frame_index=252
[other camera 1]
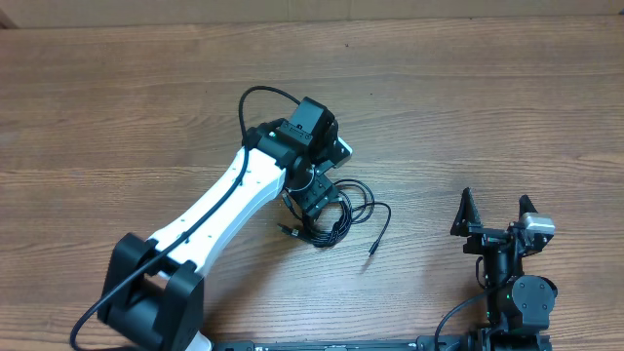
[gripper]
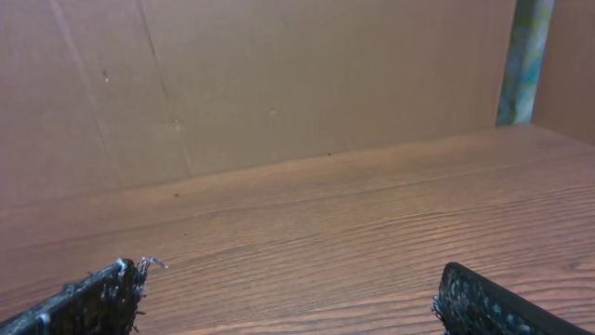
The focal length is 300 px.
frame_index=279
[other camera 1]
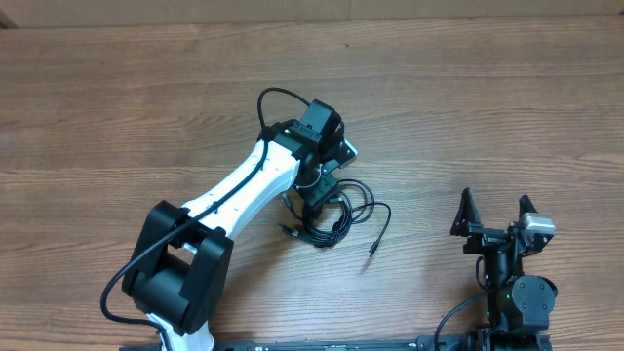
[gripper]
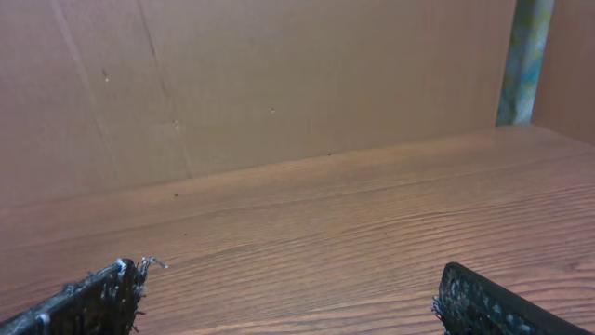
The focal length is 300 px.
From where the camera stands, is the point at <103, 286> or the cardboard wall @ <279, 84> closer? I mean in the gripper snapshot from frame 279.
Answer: the point at <103, 286>
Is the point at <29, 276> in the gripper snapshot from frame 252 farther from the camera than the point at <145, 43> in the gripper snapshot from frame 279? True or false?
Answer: false
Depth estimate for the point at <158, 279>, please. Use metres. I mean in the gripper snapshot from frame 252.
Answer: 0.377 meters
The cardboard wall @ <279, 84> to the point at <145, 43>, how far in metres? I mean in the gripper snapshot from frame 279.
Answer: 0.251 meters
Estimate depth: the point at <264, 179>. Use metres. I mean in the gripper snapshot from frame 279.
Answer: 0.585 meters
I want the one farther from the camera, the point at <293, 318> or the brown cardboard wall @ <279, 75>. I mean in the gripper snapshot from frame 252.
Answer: the brown cardboard wall @ <279, 75>
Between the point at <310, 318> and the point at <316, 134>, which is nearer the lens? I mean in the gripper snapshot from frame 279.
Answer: the point at <310, 318>
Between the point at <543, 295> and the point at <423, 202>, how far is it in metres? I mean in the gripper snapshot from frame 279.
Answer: 0.180 meters
